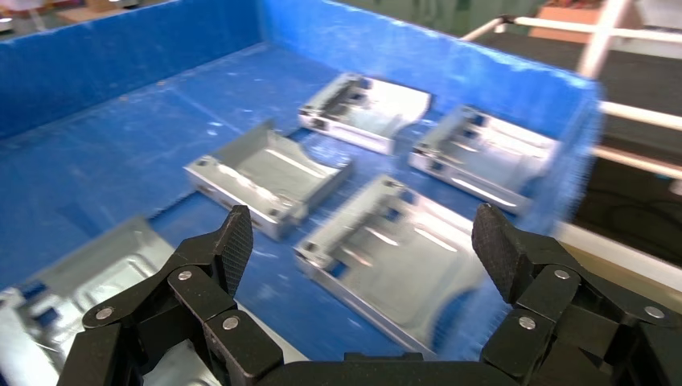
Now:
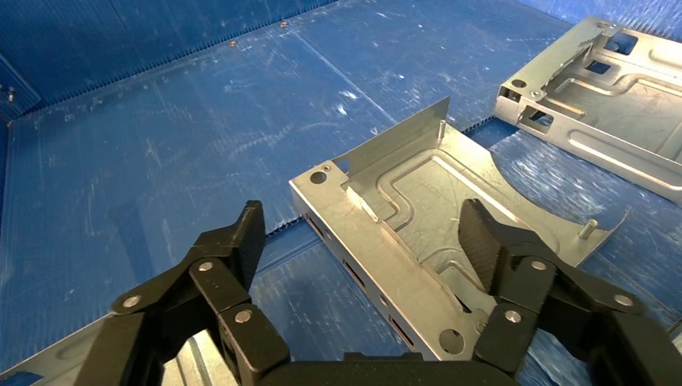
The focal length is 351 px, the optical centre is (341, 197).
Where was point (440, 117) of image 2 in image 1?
[270, 129]
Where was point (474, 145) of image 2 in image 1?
[290, 142]
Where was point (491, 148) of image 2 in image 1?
[300, 142]
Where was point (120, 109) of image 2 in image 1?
[38, 149]
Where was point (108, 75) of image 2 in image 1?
[19, 126]
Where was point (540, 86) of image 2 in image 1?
[320, 107]
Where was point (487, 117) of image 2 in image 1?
[299, 127]
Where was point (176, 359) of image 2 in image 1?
[132, 265]
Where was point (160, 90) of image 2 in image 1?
[70, 134]
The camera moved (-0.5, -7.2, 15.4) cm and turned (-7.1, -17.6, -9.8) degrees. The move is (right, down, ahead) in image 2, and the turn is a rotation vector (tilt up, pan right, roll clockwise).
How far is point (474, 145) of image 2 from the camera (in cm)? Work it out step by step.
In image 1: (290, 142)
Lens distortion: small
Corrected for the turn = (290, 142) rotated by (7.1, 17.6, 9.8) degrees = (413, 97)
Parallax in x = 413 − 474 = -61 px
Pixels from centre = 413 − 341 = 72 px
Depth = (focal length × move right − pixels from centre × move ahead) / parallax = (351 × (-0.5) − 72 × 15.4) / (-61) = (-175.5 − 1108.8) / (-61) = -1284.3 / (-61) = 21.1 cm
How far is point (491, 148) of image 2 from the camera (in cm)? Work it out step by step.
In image 1: (300, 142)
Lens distortion: small
Corrected for the turn = (300, 142) rotated by (7.1, 17.6, 9.8) degrees = (423, 98)
Parallax in x = 423 − 491 = -68 px
Pixels from centre = 423 − 341 = 82 px
Depth = (focal length × move right − pixels from centre × move ahead) / parallax = (351 × (-0.5) − 82 × 15.4) / (-68) = (-175.5 − 1262.8) / (-68) = -1438.3 / (-68) = 21.2 cm
